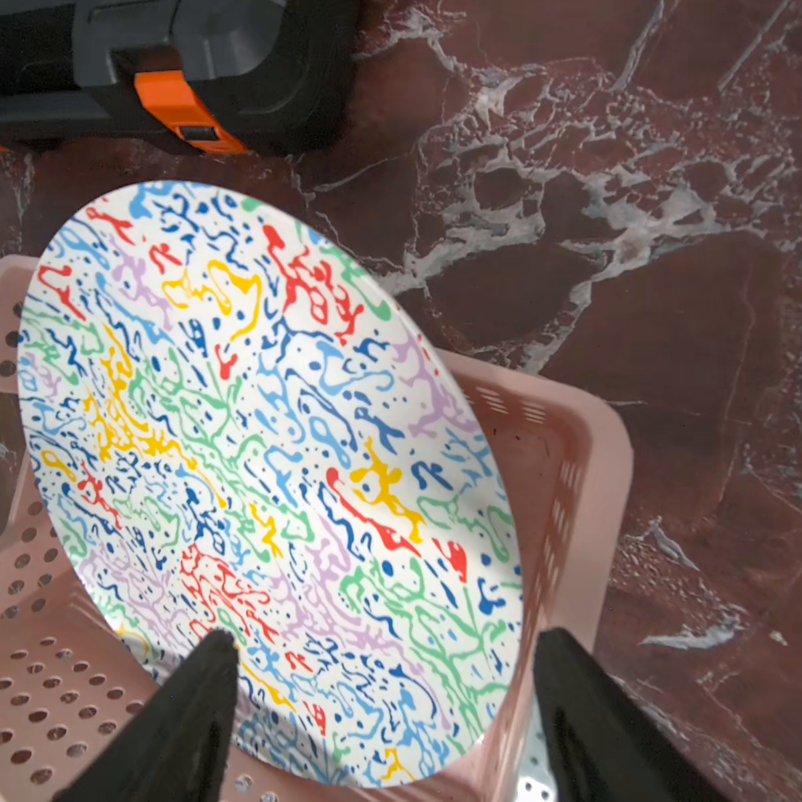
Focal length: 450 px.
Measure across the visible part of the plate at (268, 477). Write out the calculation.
Real size ≈ 23.5 cm
Edges: (88, 205), (450, 762)
Size in the image = sqrt((450 - 88)^2 + (762 - 205)^2) = 664 px
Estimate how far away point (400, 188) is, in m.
0.244
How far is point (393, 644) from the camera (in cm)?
17.5
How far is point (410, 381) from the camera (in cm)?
13.7
